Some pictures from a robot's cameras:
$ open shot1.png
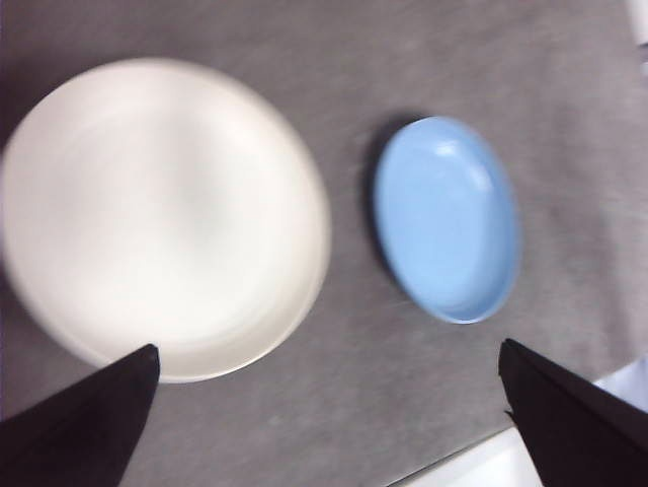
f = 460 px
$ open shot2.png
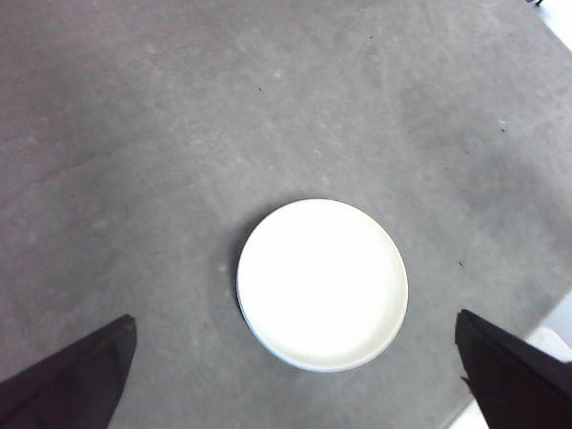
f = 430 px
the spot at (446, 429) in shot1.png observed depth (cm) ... 43.2
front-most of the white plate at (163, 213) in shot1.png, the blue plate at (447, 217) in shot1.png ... white plate
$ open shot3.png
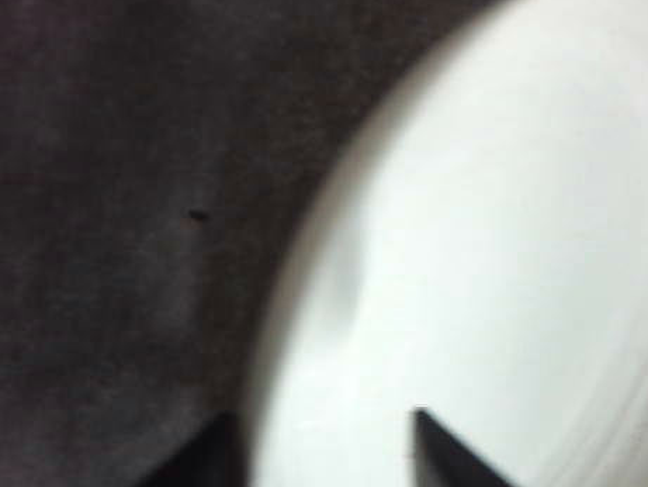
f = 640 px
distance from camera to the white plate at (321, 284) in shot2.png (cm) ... 51.7
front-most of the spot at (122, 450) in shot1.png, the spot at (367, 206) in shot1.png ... spot at (122, 450) in shot1.png
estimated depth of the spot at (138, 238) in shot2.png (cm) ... 50.5
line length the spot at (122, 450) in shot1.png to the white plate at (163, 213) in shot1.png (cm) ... 22.0
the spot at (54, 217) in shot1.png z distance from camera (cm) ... 26.8
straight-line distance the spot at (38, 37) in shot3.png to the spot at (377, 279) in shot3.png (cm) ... 7.7
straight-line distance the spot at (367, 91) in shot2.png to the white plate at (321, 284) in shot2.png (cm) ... 32.2
